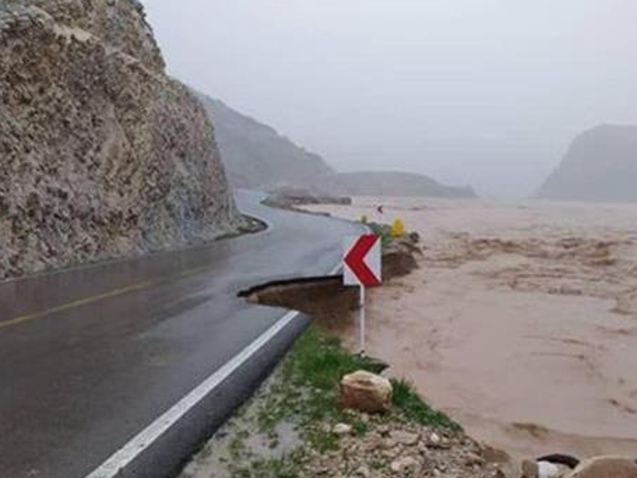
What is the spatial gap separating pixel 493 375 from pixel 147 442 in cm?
817

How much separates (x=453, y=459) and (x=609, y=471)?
1.23 m

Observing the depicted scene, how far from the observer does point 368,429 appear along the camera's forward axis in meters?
6.03

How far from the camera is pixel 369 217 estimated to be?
62769 mm

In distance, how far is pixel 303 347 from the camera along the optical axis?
371 inches

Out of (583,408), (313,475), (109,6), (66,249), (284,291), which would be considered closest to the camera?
(313,475)

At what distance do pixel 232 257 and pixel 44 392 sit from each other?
14.5 metres

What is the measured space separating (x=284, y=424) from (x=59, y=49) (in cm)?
1769

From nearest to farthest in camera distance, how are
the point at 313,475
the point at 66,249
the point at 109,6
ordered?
the point at 313,475 → the point at 66,249 → the point at 109,6

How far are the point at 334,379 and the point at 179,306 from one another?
5.40m

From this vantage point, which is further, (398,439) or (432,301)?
(432,301)

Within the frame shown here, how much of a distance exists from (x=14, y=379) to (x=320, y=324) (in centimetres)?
841

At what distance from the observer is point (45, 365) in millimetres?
7735

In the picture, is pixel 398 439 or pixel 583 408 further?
pixel 583 408

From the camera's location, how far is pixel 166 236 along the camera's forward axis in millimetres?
24701

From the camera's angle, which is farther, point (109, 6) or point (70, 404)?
point (109, 6)

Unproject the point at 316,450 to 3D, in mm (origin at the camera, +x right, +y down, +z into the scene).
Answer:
(-15, 1736, 5595)

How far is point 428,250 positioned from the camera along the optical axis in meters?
35.1

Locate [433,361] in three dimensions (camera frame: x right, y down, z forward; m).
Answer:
(2.23, 2.36, 13.09)

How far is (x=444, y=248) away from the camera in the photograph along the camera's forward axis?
37411 mm

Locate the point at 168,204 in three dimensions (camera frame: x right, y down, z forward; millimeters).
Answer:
(-5591, -1276, 25677)

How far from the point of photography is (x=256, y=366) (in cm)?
811

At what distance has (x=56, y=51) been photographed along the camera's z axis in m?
20.4
